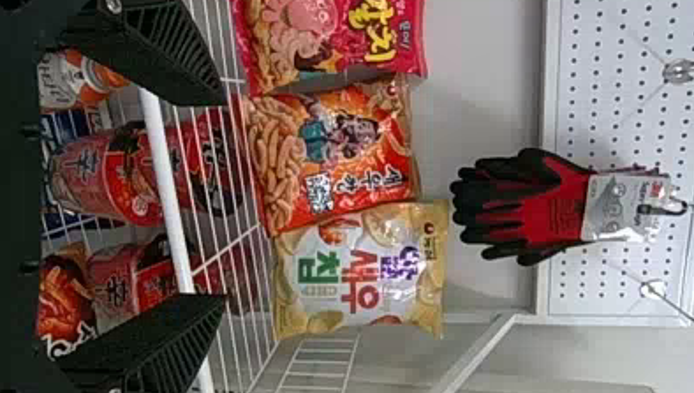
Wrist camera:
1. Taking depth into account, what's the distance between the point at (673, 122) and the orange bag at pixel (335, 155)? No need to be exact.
Approx. 41 cm
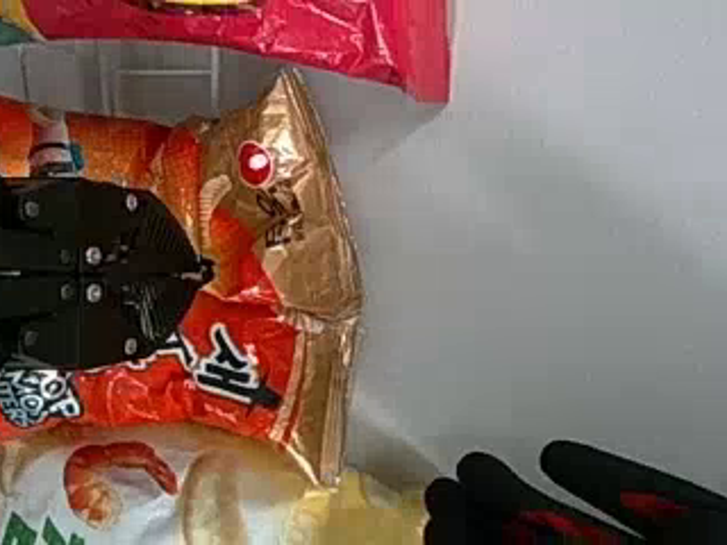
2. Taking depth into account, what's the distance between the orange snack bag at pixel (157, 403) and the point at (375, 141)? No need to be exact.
Approx. 14 cm
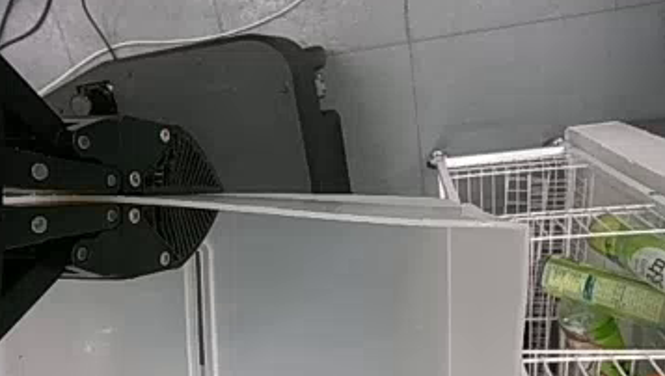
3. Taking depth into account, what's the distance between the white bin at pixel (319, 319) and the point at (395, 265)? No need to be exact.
Approx. 5 cm
